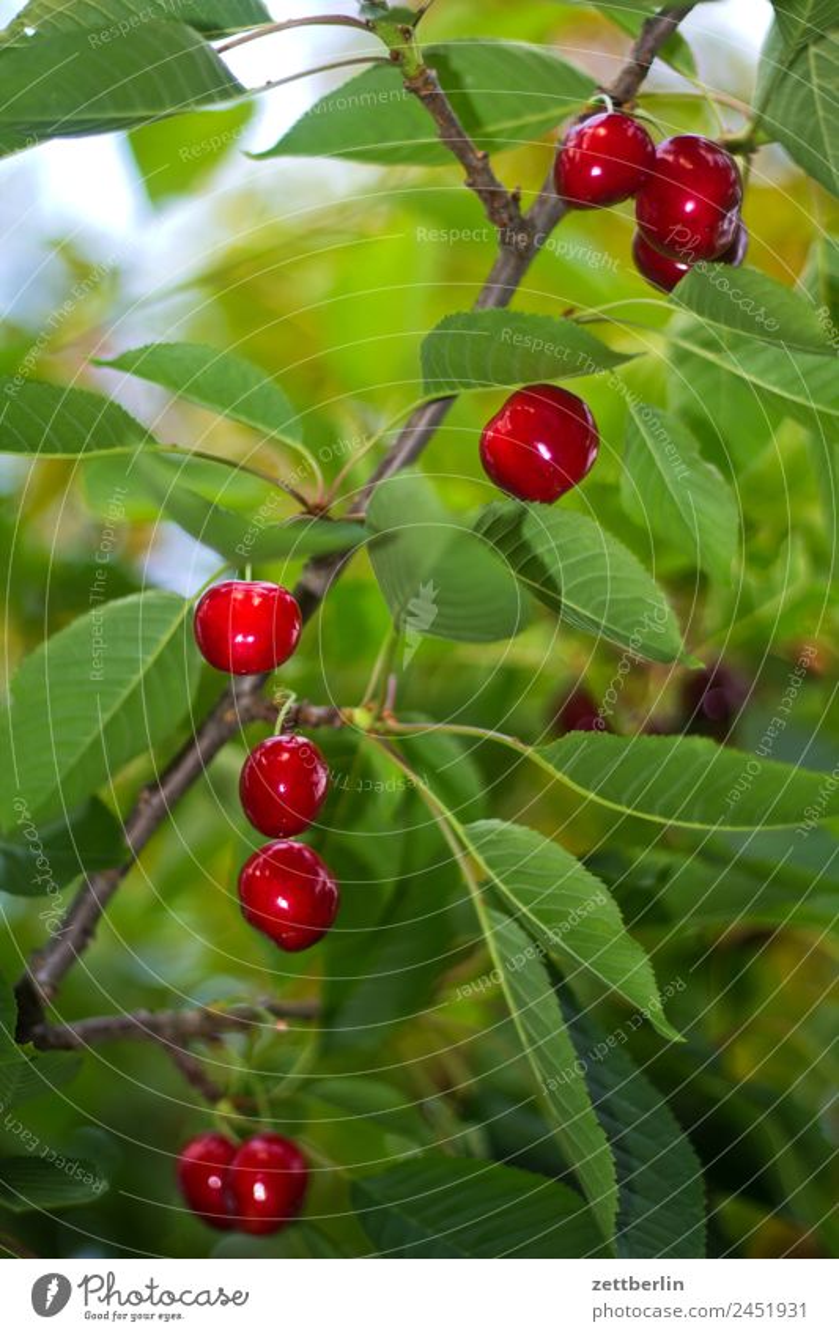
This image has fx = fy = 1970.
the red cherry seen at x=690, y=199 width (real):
0.02 m
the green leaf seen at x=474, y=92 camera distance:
0.41 m
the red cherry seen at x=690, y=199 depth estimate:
0.36 m
